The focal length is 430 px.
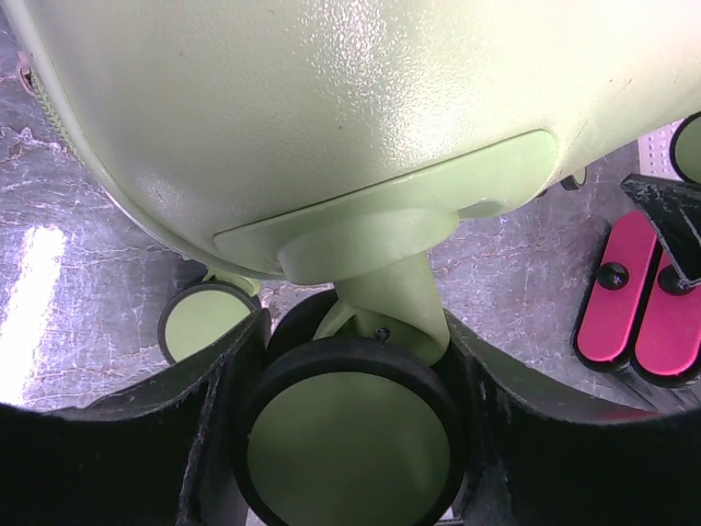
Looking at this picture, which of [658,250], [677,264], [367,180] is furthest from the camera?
[658,250]

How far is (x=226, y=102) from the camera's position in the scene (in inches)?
2.92

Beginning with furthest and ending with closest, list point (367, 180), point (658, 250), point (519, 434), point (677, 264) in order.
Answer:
1. point (658, 250)
2. point (677, 264)
3. point (367, 180)
4. point (519, 434)

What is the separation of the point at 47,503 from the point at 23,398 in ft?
0.79

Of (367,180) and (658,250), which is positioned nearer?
(367,180)

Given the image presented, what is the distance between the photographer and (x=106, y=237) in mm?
246

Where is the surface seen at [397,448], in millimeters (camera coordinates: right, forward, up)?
(9, 96, -41)

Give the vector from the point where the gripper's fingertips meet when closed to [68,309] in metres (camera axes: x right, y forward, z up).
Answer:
(-0.160, 0.089, -0.006)

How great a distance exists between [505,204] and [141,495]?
0.09 metres

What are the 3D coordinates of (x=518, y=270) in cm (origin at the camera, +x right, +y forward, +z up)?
(16.2, 42.8, -0.5)

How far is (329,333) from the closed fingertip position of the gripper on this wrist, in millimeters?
39

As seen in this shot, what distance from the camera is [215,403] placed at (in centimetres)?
8.4

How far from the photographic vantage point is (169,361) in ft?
0.76

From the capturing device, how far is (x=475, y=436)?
0.09 meters

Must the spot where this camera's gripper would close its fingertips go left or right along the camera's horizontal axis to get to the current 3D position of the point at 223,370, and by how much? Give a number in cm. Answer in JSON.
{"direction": "left", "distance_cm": 2.7}

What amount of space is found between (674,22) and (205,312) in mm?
217

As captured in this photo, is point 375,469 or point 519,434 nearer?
point 519,434

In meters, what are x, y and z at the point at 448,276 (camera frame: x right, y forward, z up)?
(0.081, 0.381, -0.010)

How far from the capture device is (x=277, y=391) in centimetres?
9.5

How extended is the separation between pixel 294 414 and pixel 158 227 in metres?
0.05

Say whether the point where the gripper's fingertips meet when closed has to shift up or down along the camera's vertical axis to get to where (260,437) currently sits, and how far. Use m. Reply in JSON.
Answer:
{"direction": "down", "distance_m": 0.020}

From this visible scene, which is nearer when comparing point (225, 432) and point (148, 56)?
point (148, 56)

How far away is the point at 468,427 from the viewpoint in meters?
0.10

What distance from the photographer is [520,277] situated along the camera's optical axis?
1.410ft

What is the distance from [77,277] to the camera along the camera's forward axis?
0.24m
